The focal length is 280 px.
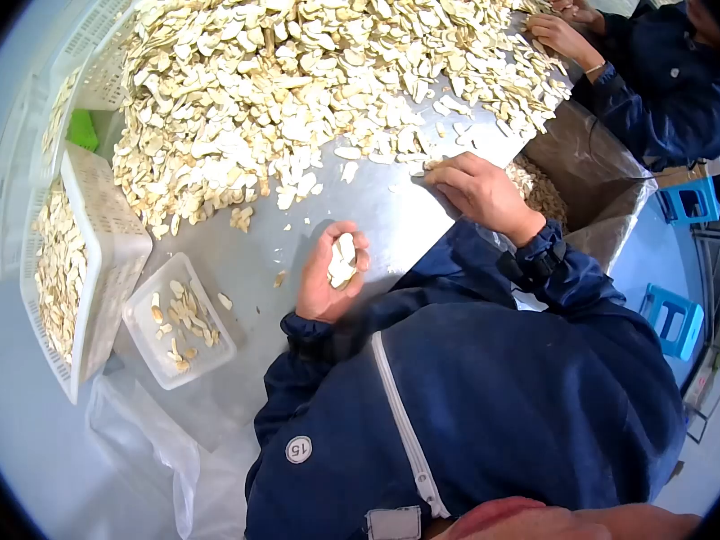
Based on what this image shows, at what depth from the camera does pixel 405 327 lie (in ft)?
0.874

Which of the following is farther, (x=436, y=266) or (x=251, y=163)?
(x=436, y=266)

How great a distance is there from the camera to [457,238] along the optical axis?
459mm

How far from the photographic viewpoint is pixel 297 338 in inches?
14.66

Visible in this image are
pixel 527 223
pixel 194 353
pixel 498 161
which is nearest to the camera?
pixel 527 223

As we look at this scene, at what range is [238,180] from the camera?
38.5 centimetres

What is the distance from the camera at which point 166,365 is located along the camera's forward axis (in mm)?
451

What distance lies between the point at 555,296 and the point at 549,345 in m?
0.164

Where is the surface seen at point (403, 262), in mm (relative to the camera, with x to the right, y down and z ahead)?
(63, -11, 405)

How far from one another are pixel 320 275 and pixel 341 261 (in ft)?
0.115

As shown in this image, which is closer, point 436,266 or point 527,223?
point 527,223

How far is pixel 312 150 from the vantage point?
1.244ft

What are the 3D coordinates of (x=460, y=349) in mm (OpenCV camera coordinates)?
(82, 66, 213)

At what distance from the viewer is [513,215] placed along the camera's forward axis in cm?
30.9

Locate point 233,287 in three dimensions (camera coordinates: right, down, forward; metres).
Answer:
(-0.211, 0.030, 0.429)

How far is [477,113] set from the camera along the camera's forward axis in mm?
359

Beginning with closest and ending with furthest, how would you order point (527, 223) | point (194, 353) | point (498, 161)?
point (527, 223) → point (498, 161) → point (194, 353)

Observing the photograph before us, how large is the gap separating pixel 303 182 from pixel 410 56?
0.260 meters

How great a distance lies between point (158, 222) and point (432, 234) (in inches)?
19.06

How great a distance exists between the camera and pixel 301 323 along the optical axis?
37.3 centimetres

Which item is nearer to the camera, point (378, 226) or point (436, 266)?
point (378, 226)

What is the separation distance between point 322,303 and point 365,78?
0.330 m

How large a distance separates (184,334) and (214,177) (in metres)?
0.296
